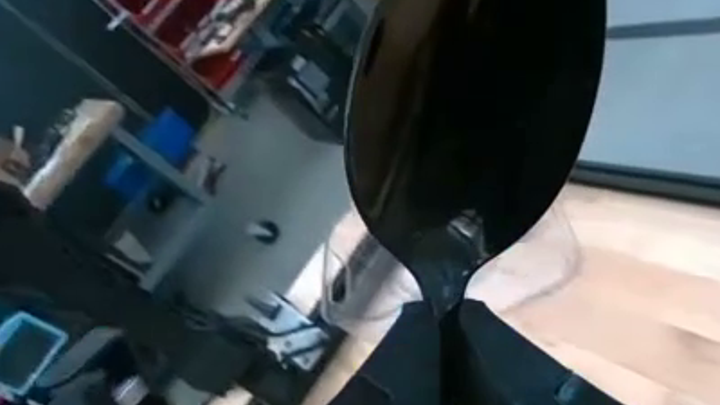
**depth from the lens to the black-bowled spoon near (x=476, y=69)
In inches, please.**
4.1 in

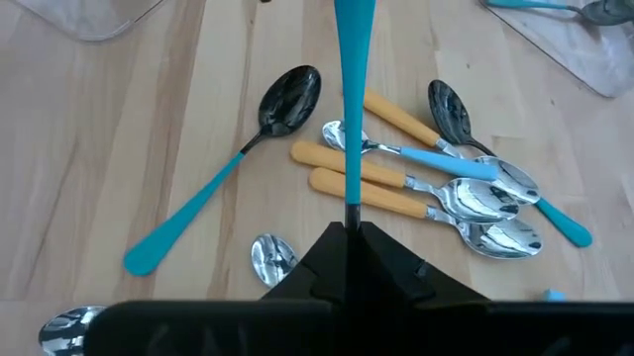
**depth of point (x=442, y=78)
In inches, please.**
12.7 in

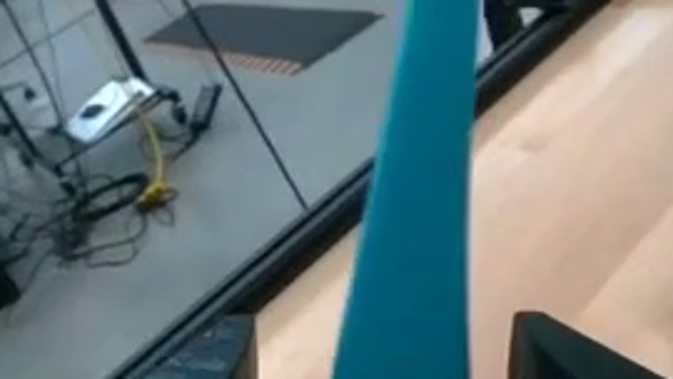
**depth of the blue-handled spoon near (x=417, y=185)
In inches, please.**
3.5 in

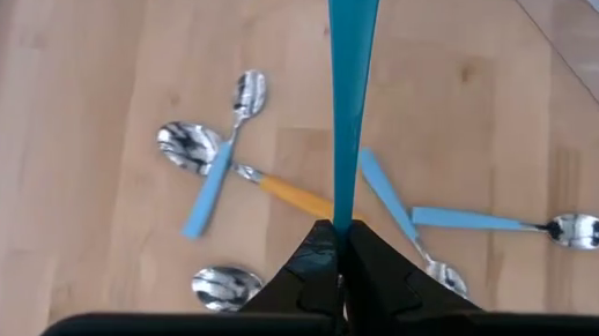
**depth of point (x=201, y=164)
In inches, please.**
12.7 in

